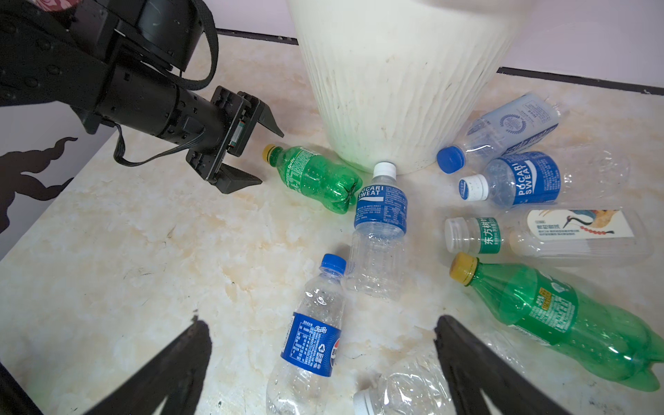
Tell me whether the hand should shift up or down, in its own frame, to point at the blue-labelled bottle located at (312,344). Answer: Down.
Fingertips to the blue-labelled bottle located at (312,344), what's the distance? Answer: Around 16.2 cm.
